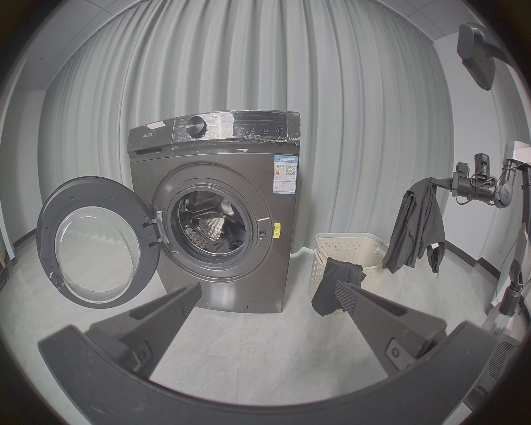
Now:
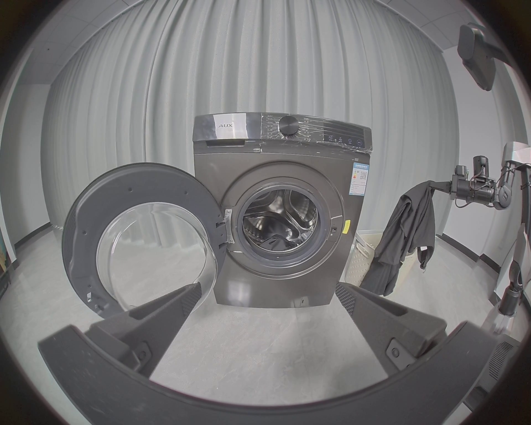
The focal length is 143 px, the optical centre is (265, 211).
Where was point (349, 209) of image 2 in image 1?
[277, 210]
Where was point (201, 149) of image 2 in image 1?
[133, 157]
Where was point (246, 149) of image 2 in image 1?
[163, 155]
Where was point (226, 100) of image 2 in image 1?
[187, 104]
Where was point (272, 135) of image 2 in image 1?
[182, 138]
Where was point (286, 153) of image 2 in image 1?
[196, 155]
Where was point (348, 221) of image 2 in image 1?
[277, 223]
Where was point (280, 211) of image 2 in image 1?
[232, 212]
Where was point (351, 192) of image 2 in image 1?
[276, 191]
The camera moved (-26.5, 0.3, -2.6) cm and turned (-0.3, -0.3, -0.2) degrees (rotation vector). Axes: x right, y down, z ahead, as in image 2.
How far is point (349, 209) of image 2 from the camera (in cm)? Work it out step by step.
Same point in image 1: (277, 210)
Lens distortion: too large to triangulate
Estimated depth: about 47.4 cm
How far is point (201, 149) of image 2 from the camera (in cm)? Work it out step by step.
Same point in image 1: (133, 157)
Lens distortion: too large to triangulate
Estimated depth: about 41.1 cm
